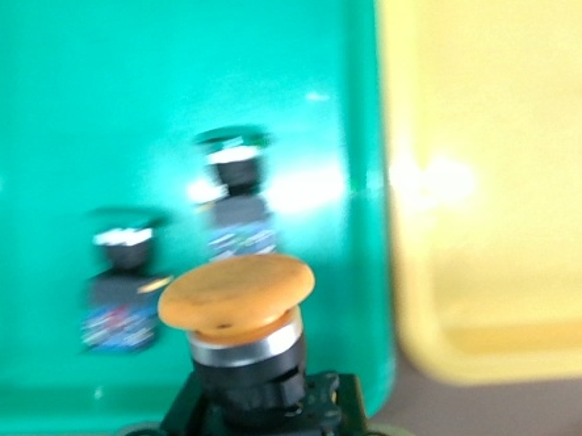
How much distance separates the camera from the point at column 318, row 374? 148 mm
Is the point at column 372, row 288 out past 400 mm from the camera? Write 1 for yes and 0 for no. 0
Estimate how far from the lens the point at column 476, row 38 is. 299 mm
Checking: how far is the point at column 318, row 374 from the point at column 476, row 38? 238 mm
Guess how far the point at column 252, row 66 is from the lens. 304 mm
i need the depth for the point at column 209, row 172 305 mm
For this image, determine the depth of the point at column 440, row 67. 299 mm
Estimate the camera's range to the point at column 184, row 164. 306 mm
